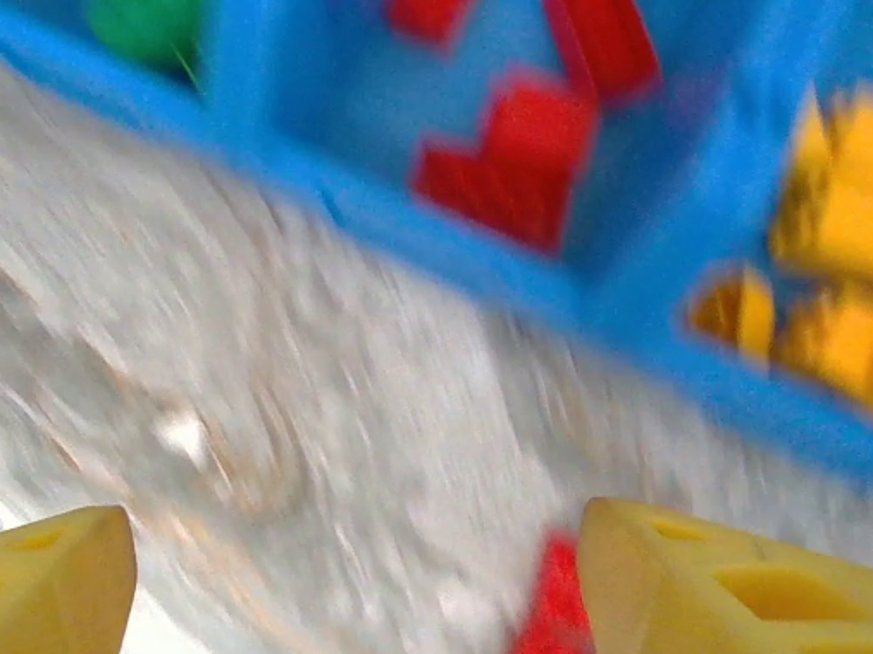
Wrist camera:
alignment offset from the gripper axis to the loose red lego at pixel column 546, row 635 - 7.5 centimetres to the right, 16.2 centimetres down
forward reach from the gripper tips to the loose red lego at pixel column 546, row 635 - 10.5 centimetres
